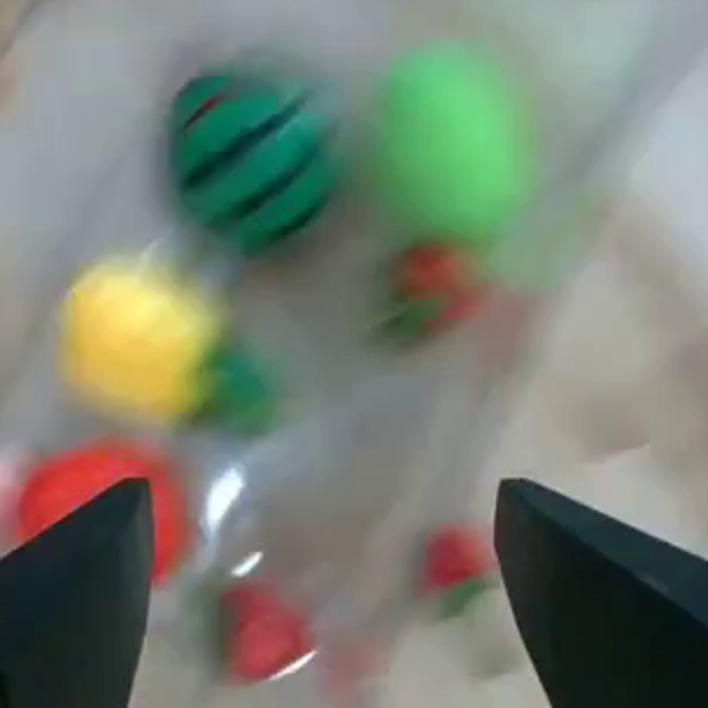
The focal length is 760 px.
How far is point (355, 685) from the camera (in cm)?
26.0
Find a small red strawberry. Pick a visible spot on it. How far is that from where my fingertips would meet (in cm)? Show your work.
Where the fingertips would meet: at (348, 509), depth: about 10.9 cm
Small red strawberry: at (264, 632), depth: about 26.5 cm
Forward = object depth - fingertip depth = 26.5 - 10.9 = 15.6 cm
Right of the fingertips: about -1.4 cm
Down from the fingertips: about 7.0 cm
Distance = sqrt(forward^2 + right^2 + down^2) = sqrt(15.6^2 + (-1.4)^2 + 7.0^2) = 17.2 cm
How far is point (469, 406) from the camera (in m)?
0.27
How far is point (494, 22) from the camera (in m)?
0.29
